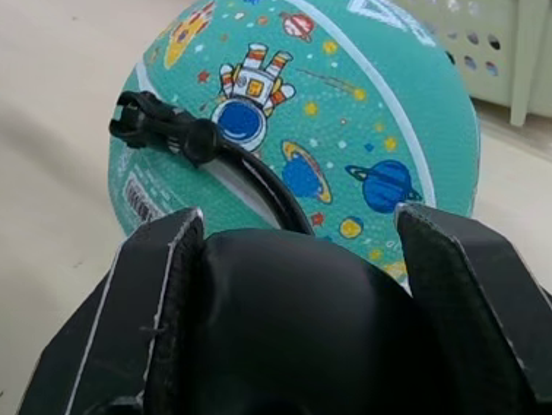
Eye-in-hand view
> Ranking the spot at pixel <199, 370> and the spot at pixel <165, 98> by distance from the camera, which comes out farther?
The spot at pixel <165, 98>.
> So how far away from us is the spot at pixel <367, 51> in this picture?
0.213 m.
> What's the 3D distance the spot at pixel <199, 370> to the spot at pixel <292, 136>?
0.140 m.
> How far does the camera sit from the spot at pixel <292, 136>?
0.202 m.
